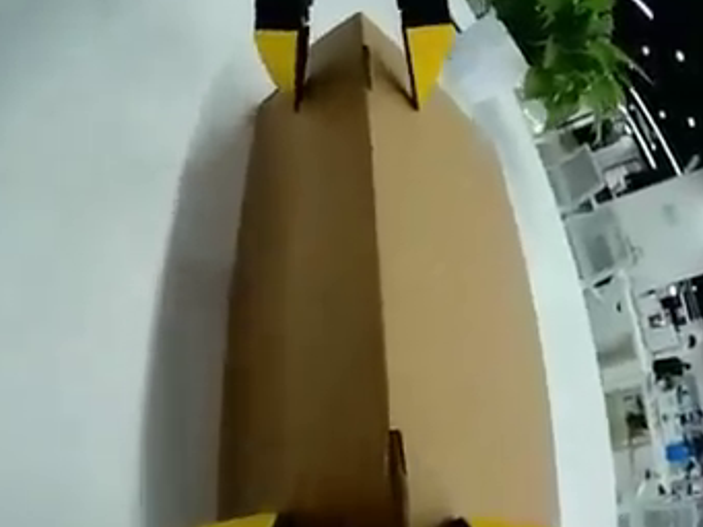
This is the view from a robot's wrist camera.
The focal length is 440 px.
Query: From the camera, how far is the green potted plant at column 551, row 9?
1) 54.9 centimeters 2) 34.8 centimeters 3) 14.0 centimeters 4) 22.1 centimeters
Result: 1)
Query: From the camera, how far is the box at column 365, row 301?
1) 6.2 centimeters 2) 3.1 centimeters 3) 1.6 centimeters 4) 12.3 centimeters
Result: 4)
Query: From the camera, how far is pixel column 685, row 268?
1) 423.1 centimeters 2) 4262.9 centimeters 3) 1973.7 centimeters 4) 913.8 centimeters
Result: 1)
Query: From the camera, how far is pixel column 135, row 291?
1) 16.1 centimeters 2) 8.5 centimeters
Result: 1)
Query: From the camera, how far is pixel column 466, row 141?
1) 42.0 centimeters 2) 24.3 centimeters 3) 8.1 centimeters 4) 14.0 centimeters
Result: 2)
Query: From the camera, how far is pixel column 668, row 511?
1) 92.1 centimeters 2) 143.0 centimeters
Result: 2)
